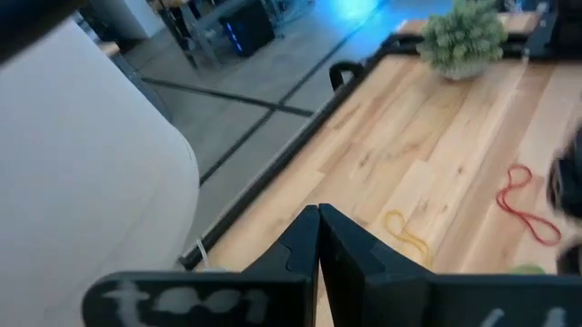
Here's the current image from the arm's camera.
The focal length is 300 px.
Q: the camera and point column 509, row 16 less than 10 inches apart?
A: no
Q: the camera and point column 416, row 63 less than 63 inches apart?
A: yes
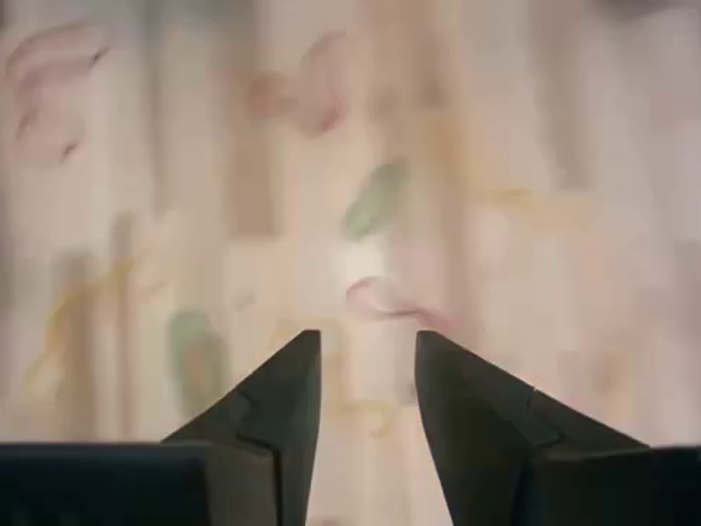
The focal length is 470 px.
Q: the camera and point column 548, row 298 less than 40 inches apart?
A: yes
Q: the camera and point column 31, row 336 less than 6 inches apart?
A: no
